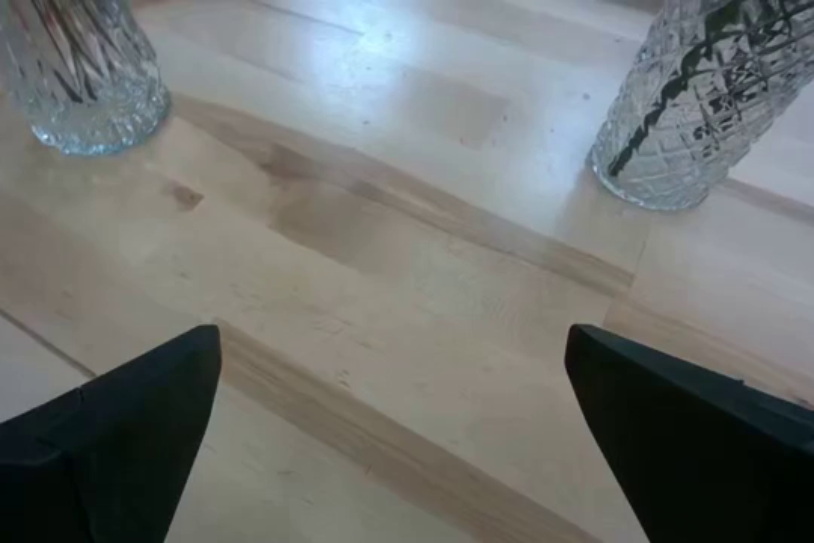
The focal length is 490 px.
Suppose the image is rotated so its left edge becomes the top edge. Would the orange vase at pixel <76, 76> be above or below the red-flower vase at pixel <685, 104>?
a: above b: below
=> a
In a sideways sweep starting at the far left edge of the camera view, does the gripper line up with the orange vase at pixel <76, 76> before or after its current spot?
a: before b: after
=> a
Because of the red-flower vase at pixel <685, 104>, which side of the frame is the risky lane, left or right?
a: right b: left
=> a
